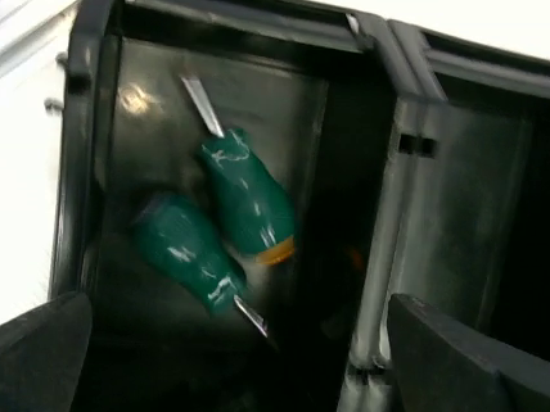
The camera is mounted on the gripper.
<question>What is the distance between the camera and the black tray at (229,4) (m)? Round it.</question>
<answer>About 0.20 m</answer>
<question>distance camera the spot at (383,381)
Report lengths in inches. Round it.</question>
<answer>About 8 in</answer>
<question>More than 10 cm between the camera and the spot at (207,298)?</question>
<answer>Yes</answer>
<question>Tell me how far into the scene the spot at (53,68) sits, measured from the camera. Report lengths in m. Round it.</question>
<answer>About 0.23 m</answer>
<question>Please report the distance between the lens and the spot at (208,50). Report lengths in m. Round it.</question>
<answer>About 0.23 m</answer>
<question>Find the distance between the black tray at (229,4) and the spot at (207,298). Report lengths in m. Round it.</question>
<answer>About 0.12 m</answer>
